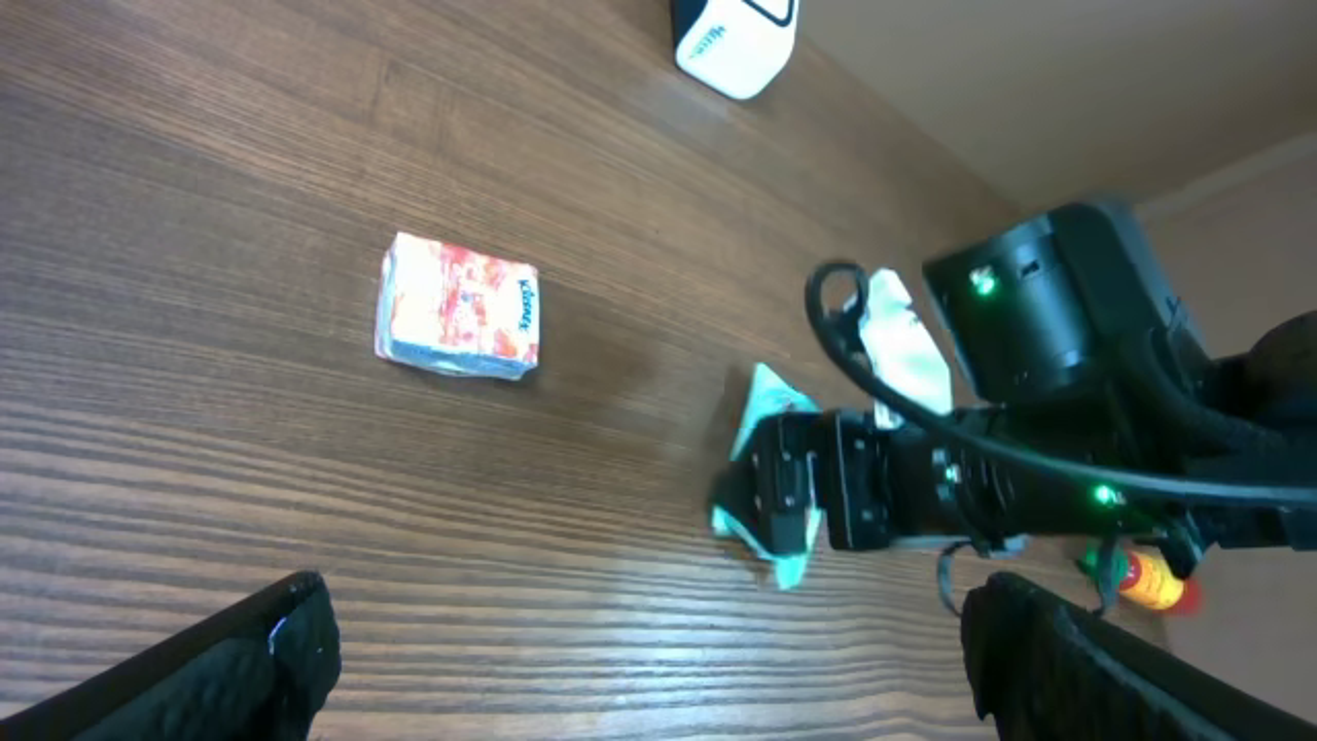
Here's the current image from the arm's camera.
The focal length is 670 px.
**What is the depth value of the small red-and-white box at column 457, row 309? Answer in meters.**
~0.305 meters

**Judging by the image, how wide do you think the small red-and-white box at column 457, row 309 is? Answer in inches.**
~2.9 inches

